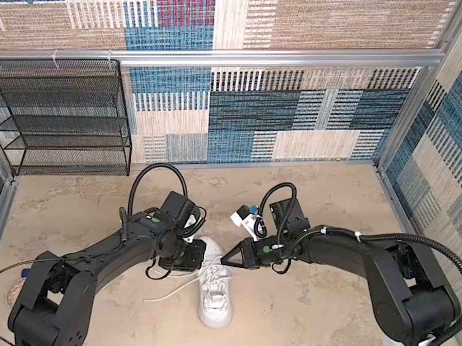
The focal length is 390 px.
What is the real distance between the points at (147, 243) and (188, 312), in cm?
33.5
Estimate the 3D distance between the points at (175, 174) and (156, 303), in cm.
31.7
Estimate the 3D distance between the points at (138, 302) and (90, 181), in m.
0.438
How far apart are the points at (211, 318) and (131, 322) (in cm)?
18.9
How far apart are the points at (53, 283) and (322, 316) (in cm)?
64.2
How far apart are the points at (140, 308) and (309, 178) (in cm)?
64.8
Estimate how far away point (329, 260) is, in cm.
69.2
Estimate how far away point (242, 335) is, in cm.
89.4
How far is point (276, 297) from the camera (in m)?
0.949
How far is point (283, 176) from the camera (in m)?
1.209
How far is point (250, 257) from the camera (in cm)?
85.2
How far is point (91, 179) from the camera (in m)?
1.203
